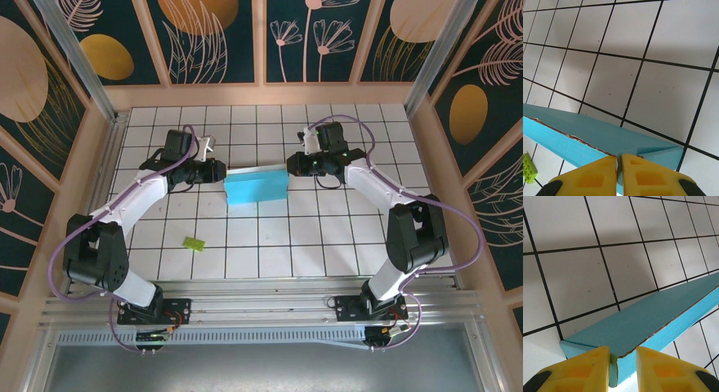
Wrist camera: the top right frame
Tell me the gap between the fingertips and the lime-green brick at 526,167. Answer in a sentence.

I'd put it at 35.9 centimetres.

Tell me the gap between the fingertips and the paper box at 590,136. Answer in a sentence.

I'd put it at 3.5 centimetres.

